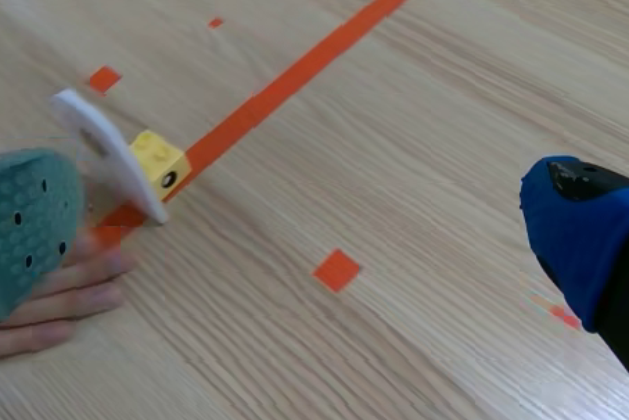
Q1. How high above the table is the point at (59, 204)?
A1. Its height is 18.5 centimetres.

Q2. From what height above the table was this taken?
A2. The camera is at 27.7 centimetres.

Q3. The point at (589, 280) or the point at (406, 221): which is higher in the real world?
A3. It's the point at (589, 280).

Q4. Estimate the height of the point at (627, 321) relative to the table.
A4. It's 19.1 centimetres up.

